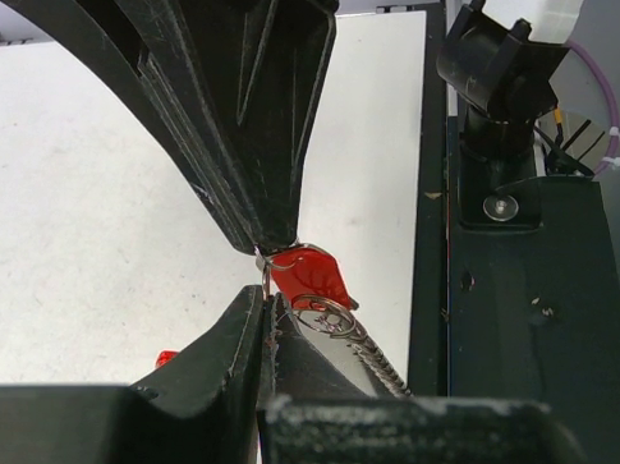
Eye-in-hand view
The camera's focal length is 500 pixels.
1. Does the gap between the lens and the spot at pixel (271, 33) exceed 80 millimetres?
yes
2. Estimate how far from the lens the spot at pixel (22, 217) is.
58.6 centimetres
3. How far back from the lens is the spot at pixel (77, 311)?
49.8 centimetres
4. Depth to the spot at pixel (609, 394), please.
37.9 centimetres
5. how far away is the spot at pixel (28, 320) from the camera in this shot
50.2 centimetres
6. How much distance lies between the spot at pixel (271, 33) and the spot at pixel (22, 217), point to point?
55.2 centimetres
